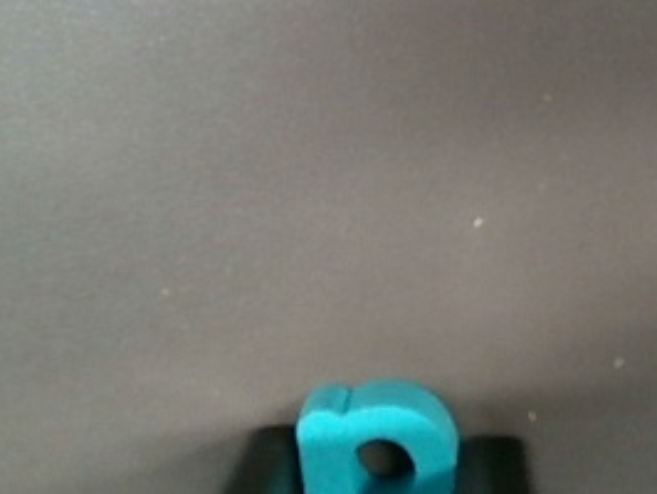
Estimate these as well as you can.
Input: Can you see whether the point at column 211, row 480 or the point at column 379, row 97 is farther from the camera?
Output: the point at column 211, row 480
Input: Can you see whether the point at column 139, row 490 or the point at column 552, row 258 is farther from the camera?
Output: the point at column 139, row 490
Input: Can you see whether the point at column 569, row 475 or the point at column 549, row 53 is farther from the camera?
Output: the point at column 569, row 475
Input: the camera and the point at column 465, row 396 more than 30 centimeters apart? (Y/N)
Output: N
